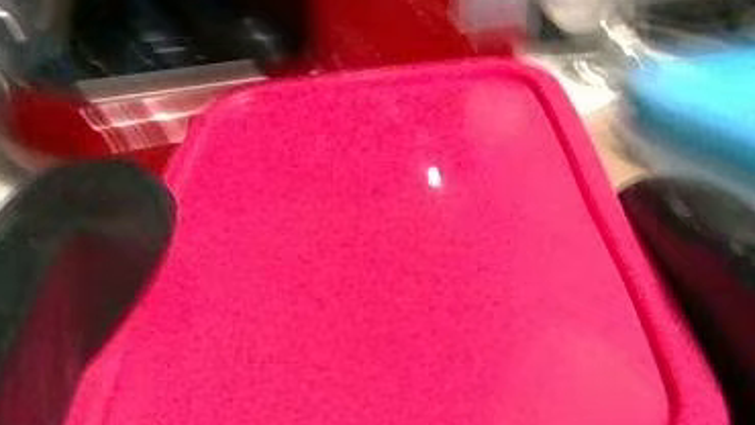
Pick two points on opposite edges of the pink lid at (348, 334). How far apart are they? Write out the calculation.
True size ≈ 5.8 cm
Endpoints: (106, 343), (683, 323)
Size in pixels = √((683 − 106)² + (343 − 323)²) = 577 px
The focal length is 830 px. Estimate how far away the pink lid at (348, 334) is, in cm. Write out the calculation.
Depth = focal length × true size / size in pixels = 830 × 5.8 / 577 = 8.3 cm
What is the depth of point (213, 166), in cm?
12.4
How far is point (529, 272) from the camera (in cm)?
9.1
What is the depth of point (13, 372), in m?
0.07
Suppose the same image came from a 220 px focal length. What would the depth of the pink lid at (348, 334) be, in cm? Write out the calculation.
Depth = focal length × true size / size in pixels = 220 × 5.8 / 577 = 2.2 cm
